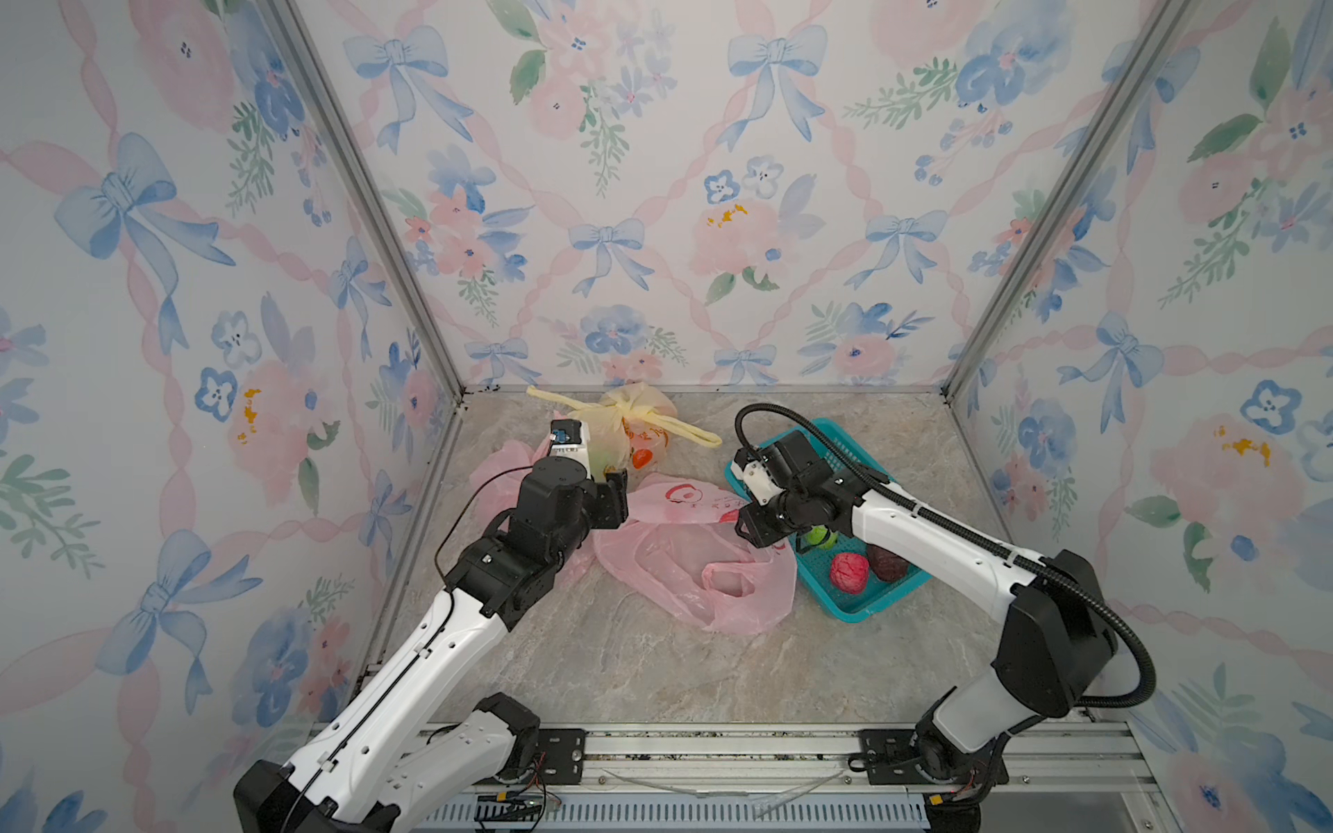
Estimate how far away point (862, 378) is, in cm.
126.7
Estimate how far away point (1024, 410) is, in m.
1.029
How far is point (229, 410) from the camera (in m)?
0.615
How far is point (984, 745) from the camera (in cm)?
61.9
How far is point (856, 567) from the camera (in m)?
0.885
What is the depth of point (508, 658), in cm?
84.9
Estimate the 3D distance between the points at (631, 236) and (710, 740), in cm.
87.7
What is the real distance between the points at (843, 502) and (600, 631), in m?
0.499
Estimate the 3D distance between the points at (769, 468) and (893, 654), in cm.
42.1
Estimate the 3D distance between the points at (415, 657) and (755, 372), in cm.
97.5
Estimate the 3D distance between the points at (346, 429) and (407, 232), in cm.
38.4
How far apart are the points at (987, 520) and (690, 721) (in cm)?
69.0
